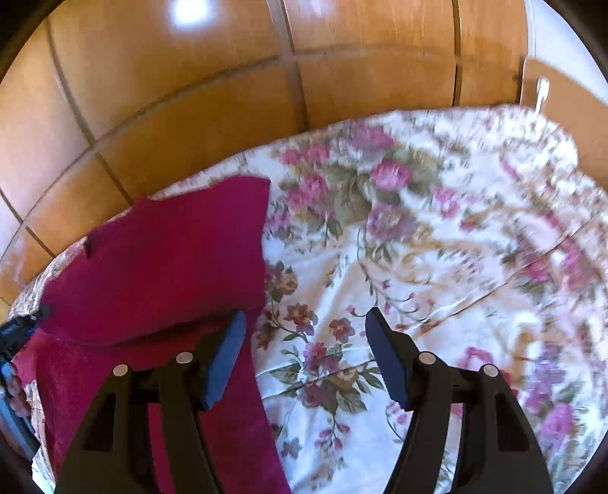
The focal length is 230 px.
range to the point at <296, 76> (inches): 12.3
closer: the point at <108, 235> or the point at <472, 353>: point at <472, 353>
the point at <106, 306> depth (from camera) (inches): 6.9
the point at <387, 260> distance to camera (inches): 7.7
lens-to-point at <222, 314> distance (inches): 6.3
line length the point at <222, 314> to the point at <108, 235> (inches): 10.1
